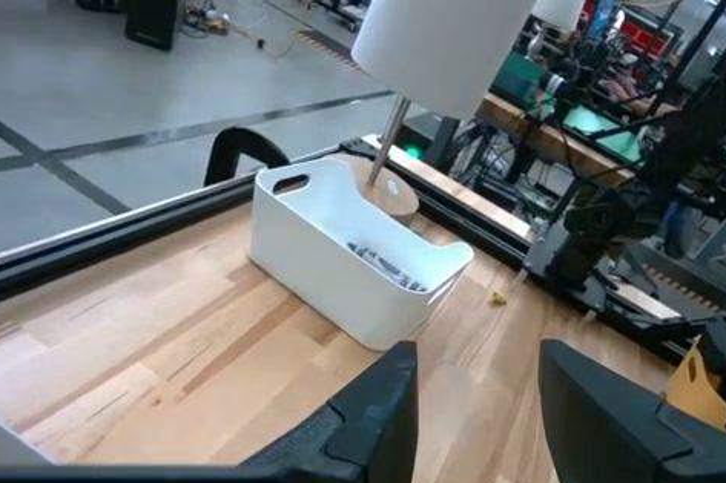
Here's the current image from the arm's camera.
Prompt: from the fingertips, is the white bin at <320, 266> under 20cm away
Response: no

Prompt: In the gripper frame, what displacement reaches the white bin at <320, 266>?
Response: left 11.5cm / down 8.3cm / forward 32.0cm

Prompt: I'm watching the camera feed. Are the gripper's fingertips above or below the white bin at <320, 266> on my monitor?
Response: below

